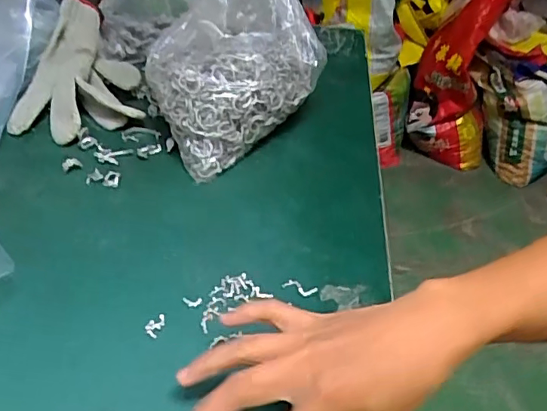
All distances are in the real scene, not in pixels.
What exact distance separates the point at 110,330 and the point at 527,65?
1557 mm

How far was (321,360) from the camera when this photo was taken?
27.7 cm

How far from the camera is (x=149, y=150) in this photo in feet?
1.62

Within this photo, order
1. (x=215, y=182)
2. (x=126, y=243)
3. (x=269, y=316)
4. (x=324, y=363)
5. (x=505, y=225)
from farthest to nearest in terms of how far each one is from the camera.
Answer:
1. (x=505, y=225)
2. (x=215, y=182)
3. (x=126, y=243)
4. (x=269, y=316)
5. (x=324, y=363)

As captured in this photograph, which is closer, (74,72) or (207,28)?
(207,28)

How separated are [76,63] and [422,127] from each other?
4.404ft

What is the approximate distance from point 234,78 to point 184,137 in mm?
70

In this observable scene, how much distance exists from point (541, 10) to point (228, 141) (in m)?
1.52

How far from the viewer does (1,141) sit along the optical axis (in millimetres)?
479

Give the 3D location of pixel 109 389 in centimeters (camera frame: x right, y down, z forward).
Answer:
(-10.0, 11.2, 32.7)

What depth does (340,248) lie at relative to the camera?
1.363 feet

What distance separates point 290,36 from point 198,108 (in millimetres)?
112

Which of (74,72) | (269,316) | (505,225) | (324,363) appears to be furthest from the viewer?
(505,225)

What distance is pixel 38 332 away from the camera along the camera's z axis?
35.7 cm

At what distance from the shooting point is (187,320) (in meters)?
0.36

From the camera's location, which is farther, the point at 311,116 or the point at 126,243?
the point at 311,116

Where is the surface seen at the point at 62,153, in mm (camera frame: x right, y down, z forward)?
(-191, -47, 481)

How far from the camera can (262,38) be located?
48.8 centimetres

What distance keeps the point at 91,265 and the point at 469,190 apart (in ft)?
4.79

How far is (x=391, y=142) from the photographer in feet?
5.54

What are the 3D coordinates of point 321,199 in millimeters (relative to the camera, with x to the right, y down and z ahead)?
(43, -6, 455)

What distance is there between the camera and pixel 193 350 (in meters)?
0.34

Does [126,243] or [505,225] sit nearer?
[126,243]
